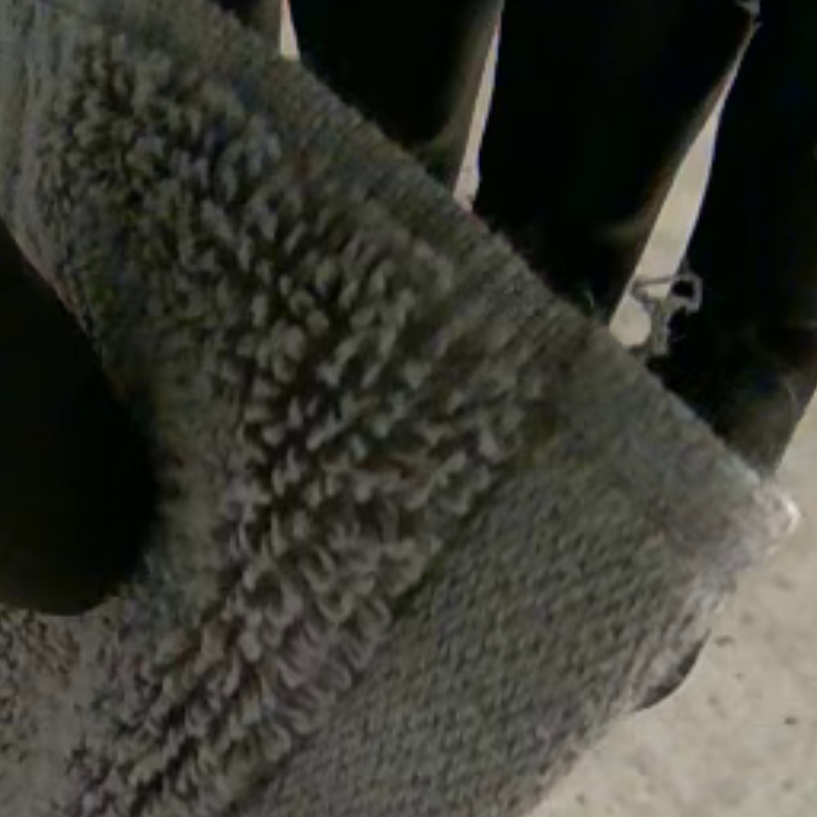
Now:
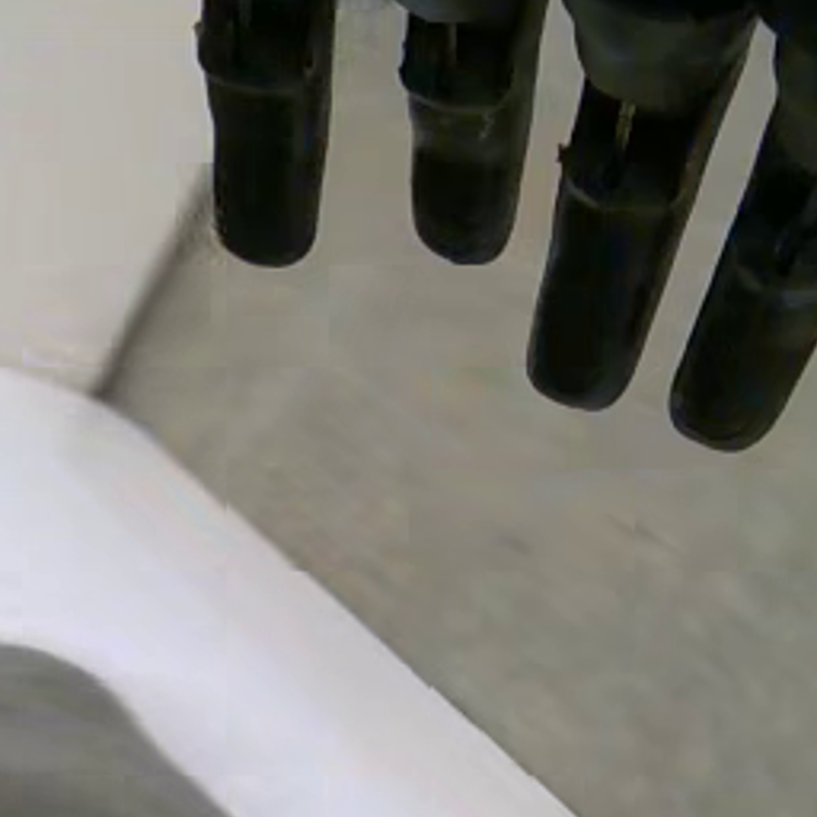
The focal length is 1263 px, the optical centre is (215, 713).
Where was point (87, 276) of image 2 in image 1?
out of view
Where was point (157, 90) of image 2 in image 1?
out of view
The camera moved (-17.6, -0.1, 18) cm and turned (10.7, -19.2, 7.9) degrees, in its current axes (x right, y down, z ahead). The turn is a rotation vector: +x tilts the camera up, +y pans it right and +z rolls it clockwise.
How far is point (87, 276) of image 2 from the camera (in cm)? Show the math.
In image 1: out of view, so can't triangulate
Depth ≈ 86.5 cm
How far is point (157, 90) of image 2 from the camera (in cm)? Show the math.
In image 1: out of view, so can't triangulate
Depth ≈ 80.1 cm
